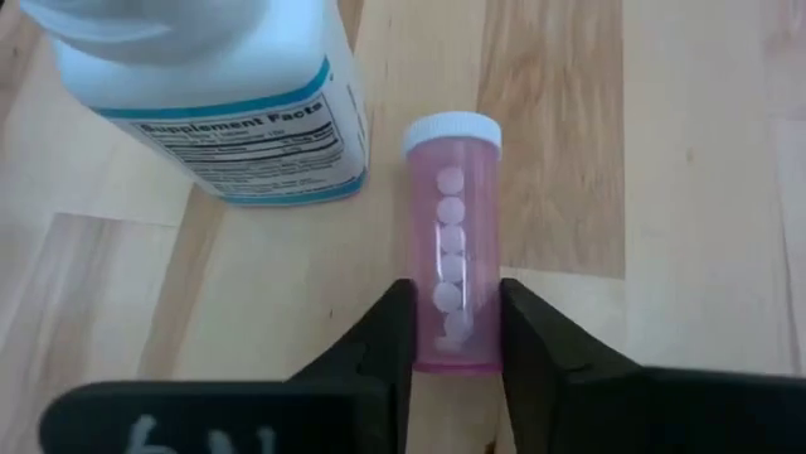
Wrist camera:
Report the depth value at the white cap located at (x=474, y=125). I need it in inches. Roughly 3.8 inches.
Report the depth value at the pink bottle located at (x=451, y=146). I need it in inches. Roughly 3.8 inches.
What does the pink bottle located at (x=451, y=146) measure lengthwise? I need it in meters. Roughly 0.060 meters at its longest.
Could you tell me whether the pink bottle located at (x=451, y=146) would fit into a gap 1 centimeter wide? no
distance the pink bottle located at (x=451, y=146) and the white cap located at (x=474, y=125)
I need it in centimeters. Just about 0.7 centimeters.
